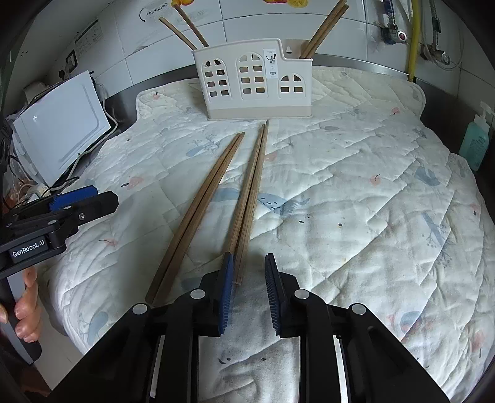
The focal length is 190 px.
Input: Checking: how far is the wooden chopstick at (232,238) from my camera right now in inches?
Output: 5.7 inches
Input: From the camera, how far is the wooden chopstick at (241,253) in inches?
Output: 5.4 inches
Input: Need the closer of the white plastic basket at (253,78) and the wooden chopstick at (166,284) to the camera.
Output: The wooden chopstick
